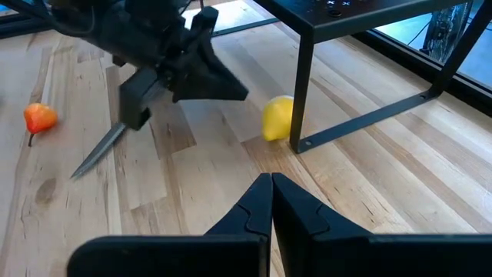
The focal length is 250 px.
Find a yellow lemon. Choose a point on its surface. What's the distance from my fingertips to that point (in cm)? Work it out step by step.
Where the fingertips would meet: pixel (275, 181), depth ≈ 10.9 cm
Yellow lemon: pixel (277, 111), depth ≈ 26.3 cm
Ahead = object depth - fingertip depth = 26.3 - 10.9 = 15.4 cm
Right of the fingertips ≈ 1.7 cm
Down from the fingertips ≈ -4.7 cm
Distance = √(ahead² + right² + down²) = √(15.4² + 1.7² + (-4.7)²) = 16.2 cm
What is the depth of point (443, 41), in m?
1.522
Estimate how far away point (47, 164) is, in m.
0.268
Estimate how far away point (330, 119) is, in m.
0.298
